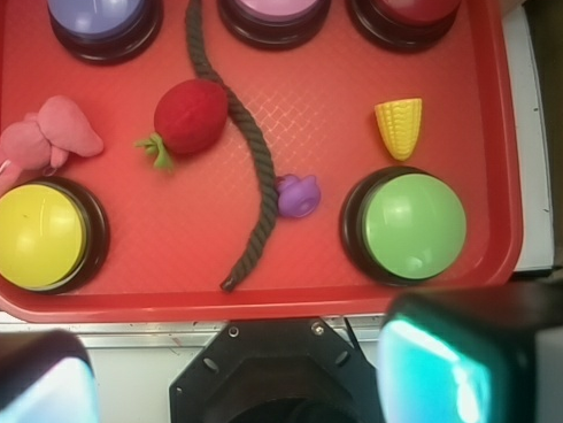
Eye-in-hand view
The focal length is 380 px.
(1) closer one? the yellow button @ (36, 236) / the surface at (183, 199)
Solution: The yellow button @ (36, 236)
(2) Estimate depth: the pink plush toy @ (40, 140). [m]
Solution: 0.254 m
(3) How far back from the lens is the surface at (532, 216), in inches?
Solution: 13.0 in
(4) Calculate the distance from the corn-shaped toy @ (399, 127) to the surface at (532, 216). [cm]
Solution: 15.2 cm
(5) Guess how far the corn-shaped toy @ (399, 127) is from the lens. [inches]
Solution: 11.2 in
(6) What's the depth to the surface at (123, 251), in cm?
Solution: 27.9 cm
